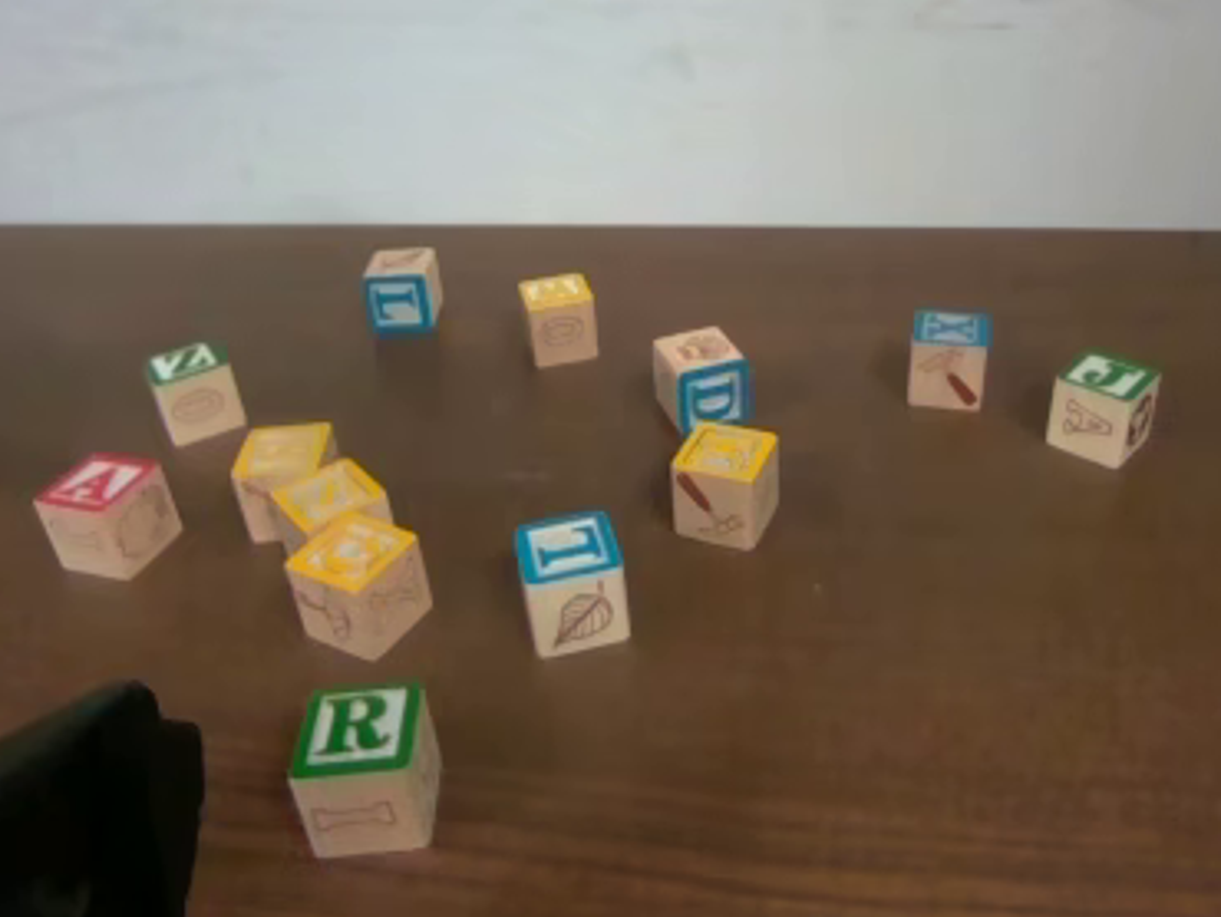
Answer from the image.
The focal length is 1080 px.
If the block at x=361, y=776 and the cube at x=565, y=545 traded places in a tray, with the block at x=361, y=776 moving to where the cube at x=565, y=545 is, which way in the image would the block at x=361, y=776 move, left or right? Right.
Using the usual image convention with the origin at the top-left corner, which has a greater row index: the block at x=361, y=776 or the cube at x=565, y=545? The block.
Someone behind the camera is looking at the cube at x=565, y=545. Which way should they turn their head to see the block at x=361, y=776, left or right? Left.
